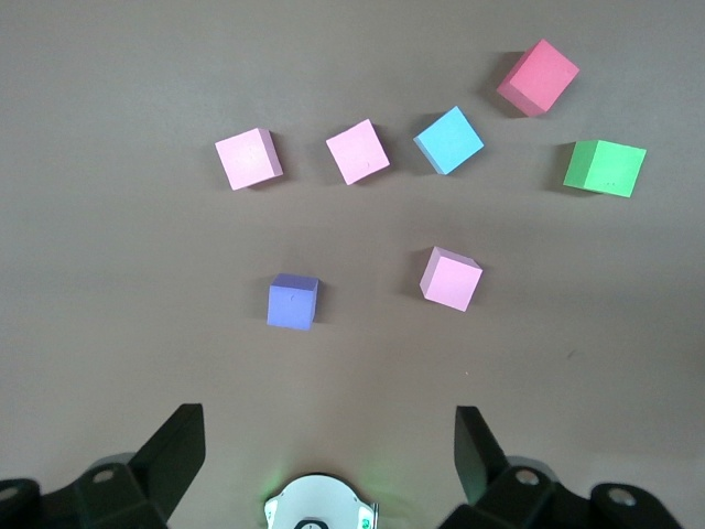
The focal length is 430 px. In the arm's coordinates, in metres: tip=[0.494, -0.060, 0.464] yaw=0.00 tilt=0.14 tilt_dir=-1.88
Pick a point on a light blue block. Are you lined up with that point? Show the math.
Light blue block: at (448, 142)
Going straight down, the gripper lands at: (362, 241)
Gap right in the image ≈ 0.110 m
Gap up in the image ≈ 0.133 m
Image right, in the arm's axes = (cos(yaw), sin(yaw)) = (cos(0.00), sin(0.00)) = (1.000, 0.000)
Image up, in the arm's axes = (-sin(yaw), cos(yaw)) = (0.000, 1.000)
Move = gap right * image right + gap up * image up = 0.110 * (1.000, 0.000) + 0.133 * (0.000, 1.000) = (0.110, 0.133) m
Goal = tip + move = (0.494, -0.060) + (0.110, 0.133) = (0.604, 0.073) m
Length of the move = sqrt(0.110^2 + 0.133^2) = 0.173 m
Lined up (within 0.02 m)? 0.173 >= 0.02, so no
